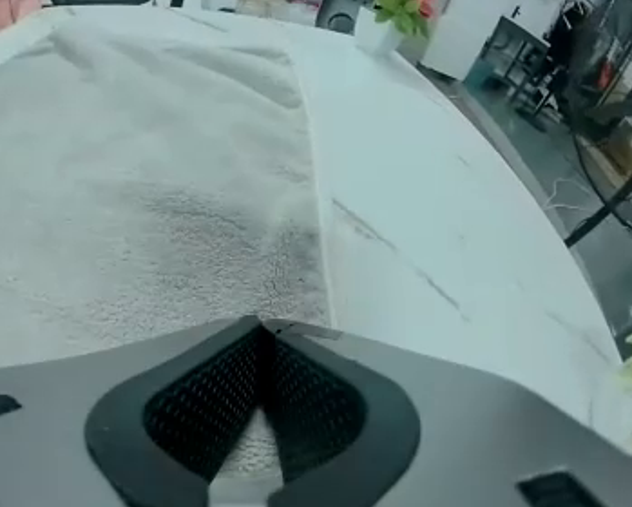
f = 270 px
### Compute the norm of the vector from the towel @ (80, 191) to the spot at pixel (459, 28).
Around 2.977m.

### how far away is the spot at pixel (73, 71) from the spot at pixel (191, 408)
Around 0.259m.

### How far into the scene is the towel @ (80, 191), counting from the camera?
Around 0.111m.

